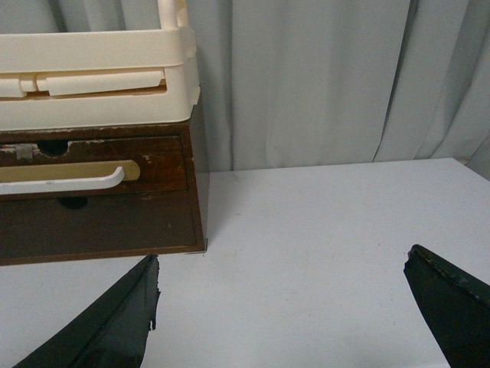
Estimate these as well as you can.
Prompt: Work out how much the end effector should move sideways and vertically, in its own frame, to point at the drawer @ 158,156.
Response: 12.1 centimetres left; 9.4 centimetres down

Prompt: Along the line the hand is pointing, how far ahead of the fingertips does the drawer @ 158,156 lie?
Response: around 28.7 centimetres

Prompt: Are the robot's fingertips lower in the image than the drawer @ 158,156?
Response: yes

